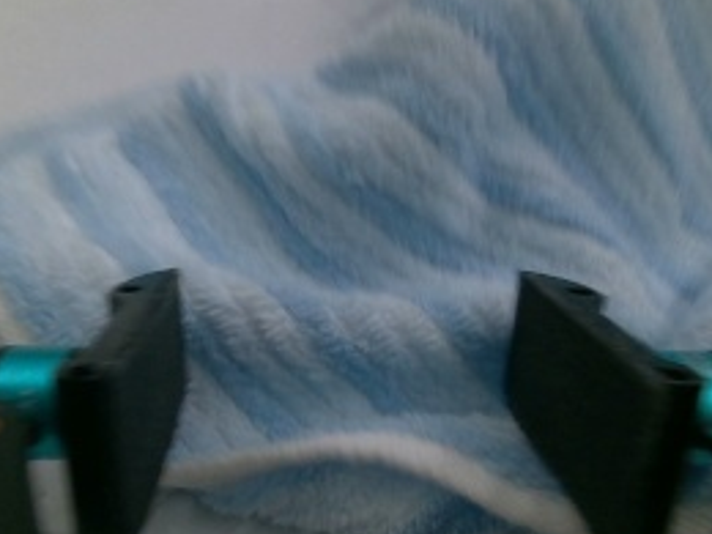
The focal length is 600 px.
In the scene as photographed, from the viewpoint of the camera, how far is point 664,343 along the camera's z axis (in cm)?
10.6

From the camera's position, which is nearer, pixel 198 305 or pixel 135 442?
pixel 135 442

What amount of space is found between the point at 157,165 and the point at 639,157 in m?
0.097

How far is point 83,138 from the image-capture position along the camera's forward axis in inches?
4.76

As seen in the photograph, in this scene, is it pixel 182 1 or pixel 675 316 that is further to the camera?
pixel 182 1

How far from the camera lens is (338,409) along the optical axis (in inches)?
3.59

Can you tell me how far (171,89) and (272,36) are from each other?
39 mm

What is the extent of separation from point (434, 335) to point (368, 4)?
0.124 meters

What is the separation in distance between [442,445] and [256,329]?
0.033 m

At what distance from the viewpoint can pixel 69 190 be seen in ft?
0.355

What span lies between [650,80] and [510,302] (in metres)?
0.062

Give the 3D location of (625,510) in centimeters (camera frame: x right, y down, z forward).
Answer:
(3.1, 2.9, 7.3)

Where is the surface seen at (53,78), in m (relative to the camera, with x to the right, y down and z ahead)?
(-0.077, -0.049, 0.145)

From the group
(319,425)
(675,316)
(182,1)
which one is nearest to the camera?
(319,425)

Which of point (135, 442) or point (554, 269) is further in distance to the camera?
point (554, 269)

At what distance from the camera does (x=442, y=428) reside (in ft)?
0.299

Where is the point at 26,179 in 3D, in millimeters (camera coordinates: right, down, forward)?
(-64, -17, 109)

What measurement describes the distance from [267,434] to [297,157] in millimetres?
52

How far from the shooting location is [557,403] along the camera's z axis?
8.5 cm

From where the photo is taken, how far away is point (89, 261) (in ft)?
0.314

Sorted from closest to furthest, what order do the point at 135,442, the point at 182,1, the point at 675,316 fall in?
the point at 135,442
the point at 675,316
the point at 182,1

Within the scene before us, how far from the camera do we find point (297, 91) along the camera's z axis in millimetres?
127

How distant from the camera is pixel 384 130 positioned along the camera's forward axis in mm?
113
